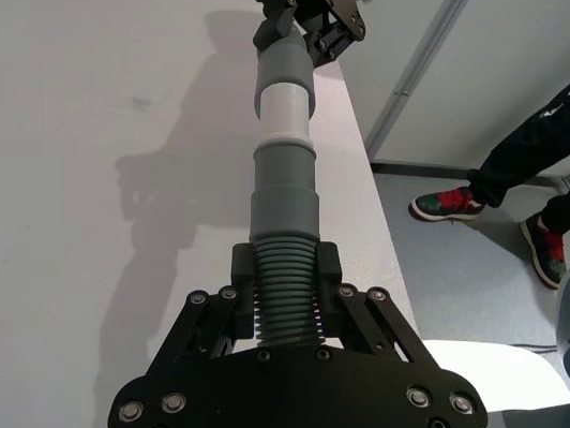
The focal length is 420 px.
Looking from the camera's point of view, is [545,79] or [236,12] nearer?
[236,12]

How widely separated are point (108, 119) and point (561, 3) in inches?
44.42

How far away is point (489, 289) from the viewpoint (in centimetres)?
121.5

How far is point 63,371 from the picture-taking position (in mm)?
208

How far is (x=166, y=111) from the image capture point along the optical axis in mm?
335

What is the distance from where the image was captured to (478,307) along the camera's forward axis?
1161mm

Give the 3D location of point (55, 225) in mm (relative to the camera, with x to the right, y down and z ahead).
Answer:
(-140, 7, 251)

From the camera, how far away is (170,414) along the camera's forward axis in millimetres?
105

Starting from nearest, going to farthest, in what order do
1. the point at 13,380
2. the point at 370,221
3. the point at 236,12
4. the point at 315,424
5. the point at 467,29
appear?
1. the point at 315,424
2. the point at 13,380
3. the point at 370,221
4. the point at 236,12
5. the point at 467,29

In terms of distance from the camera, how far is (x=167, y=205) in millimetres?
283

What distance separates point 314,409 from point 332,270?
62 mm

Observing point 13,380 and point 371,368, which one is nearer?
point 371,368

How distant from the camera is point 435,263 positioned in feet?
3.99

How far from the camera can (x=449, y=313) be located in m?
1.12

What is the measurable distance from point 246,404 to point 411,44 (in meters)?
1.07

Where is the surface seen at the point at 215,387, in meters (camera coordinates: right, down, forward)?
(-0.019, 0.046, 0.112)

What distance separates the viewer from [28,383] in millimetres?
200

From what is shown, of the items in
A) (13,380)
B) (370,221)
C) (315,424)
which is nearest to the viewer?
(315,424)

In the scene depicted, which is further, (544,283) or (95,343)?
(544,283)

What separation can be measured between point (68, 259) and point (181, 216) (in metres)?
0.07

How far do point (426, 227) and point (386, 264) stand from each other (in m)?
1.07

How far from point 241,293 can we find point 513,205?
5.135 feet

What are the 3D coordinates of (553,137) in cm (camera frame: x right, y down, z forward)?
(69.4, -19.7, 110.6)
